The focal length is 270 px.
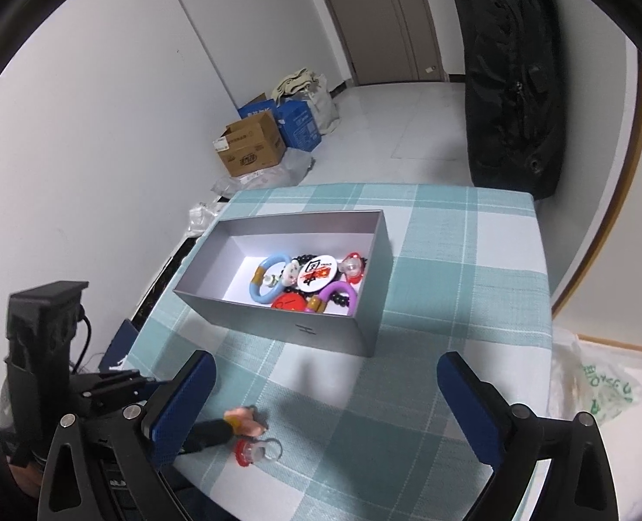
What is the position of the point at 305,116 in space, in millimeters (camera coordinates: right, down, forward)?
(-86, -771, 1294)

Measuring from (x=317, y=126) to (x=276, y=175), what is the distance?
1.778ft

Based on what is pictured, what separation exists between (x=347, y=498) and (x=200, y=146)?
1.340 meters

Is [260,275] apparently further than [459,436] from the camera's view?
Yes

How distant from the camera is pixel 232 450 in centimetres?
17.1

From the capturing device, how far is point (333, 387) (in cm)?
18.7

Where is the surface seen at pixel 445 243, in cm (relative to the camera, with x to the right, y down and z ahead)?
(11.9, -1.8, 23.9)

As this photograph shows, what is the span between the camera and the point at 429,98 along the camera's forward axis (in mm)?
1541

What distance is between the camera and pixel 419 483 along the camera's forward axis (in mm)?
119

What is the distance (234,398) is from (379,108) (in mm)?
1880

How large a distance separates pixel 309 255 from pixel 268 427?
169 mm

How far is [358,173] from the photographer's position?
1135mm

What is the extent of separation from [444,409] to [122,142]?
121.8 centimetres

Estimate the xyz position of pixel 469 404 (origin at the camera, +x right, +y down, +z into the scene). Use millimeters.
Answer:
(48, 46, 69)

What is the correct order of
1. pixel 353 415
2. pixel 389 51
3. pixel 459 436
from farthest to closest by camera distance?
pixel 389 51
pixel 353 415
pixel 459 436

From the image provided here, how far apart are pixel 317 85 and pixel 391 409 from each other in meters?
1.600

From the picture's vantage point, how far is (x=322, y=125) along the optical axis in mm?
1471

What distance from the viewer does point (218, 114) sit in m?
1.139

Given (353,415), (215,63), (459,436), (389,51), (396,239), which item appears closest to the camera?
(459,436)

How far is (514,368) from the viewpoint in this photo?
0.144 meters

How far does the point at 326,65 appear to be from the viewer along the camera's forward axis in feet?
6.096

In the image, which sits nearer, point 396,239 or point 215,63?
point 396,239

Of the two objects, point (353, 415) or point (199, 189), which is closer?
point (353, 415)
